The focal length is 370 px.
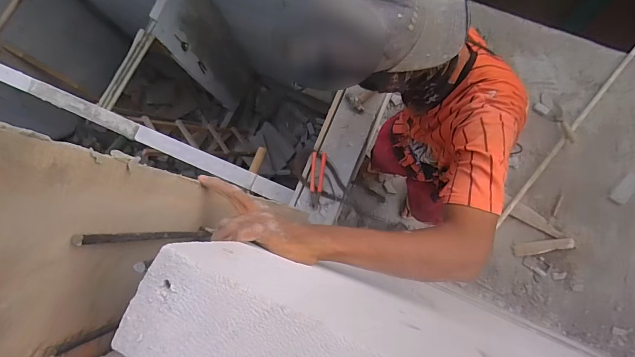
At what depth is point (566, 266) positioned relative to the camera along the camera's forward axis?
74.08 inches

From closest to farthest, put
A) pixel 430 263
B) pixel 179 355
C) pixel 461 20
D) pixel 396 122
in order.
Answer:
1. pixel 179 355
2. pixel 430 263
3. pixel 461 20
4. pixel 396 122

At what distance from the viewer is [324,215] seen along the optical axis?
1462 millimetres

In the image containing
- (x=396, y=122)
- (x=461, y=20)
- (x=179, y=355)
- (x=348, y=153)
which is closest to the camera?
(x=179, y=355)

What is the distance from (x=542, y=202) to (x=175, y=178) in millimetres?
2017

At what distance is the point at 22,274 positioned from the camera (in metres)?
0.241

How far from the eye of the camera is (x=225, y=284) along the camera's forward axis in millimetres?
230

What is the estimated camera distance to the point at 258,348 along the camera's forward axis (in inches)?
8.75

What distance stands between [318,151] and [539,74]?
141.9 cm

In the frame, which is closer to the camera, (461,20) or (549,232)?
(461,20)

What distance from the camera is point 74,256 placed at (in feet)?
0.916

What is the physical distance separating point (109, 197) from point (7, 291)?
0.286ft

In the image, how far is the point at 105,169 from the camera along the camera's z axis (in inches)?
10.91

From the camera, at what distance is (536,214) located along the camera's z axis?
6.259 feet

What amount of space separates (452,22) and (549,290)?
1823 millimetres

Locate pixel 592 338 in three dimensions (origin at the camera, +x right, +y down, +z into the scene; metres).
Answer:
(1.382, 0.806, 1.850)

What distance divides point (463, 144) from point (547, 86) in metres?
1.788

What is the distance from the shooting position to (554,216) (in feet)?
6.261

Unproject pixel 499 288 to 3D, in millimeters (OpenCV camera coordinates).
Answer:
(936, 565, 1887)

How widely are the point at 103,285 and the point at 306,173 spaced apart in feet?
3.833

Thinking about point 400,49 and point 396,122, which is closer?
point 400,49

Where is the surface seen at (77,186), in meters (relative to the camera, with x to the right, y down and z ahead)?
(-0.169, 0.005, 0.259)

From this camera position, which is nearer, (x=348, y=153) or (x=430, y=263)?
(x=430, y=263)
